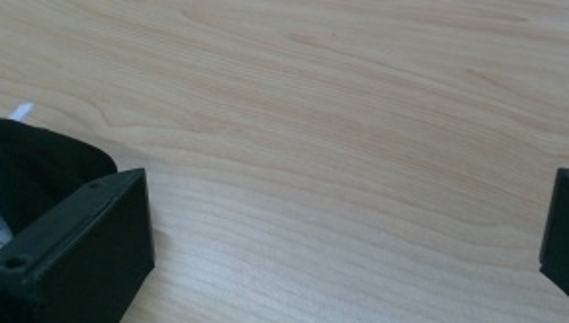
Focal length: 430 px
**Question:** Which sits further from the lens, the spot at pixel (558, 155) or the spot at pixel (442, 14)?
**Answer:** The spot at pixel (442, 14)

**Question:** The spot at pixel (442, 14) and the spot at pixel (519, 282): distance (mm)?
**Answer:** Approximately 180 mm

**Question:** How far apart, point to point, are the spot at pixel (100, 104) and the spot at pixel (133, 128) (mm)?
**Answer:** Approximately 35 mm

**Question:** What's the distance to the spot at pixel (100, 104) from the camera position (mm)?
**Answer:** Approximately 272 mm

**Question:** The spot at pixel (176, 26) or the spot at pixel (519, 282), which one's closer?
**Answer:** The spot at pixel (519, 282)

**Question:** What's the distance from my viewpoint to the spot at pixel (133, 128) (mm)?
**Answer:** Approximately 256 mm

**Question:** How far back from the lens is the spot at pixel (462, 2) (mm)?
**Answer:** Approximately 278 mm

